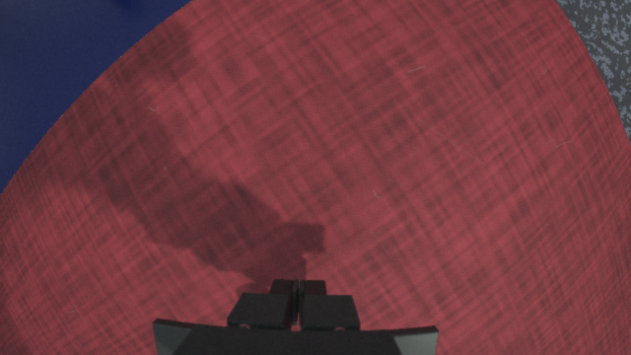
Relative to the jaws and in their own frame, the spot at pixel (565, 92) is 19.6 cm to the right, 12.8 cm up and 1.5 cm forward.
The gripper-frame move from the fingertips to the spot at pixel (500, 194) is 12.9 cm to the right, 5.3 cm up and 1.7 cm forward.
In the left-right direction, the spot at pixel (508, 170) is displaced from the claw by 13.5 cm to the right.
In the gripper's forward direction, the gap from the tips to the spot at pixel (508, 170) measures 1.7 cm.
